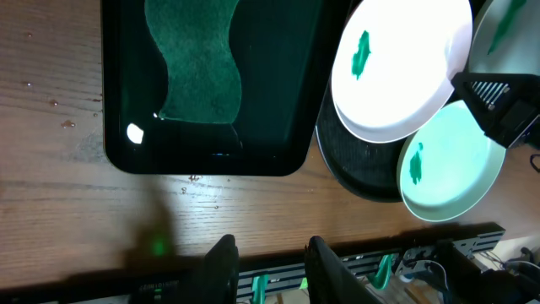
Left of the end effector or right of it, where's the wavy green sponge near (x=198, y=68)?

Left.

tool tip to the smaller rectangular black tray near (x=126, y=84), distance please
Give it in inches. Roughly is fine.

8 inches.

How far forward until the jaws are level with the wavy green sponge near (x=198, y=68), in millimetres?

164 millimetres.

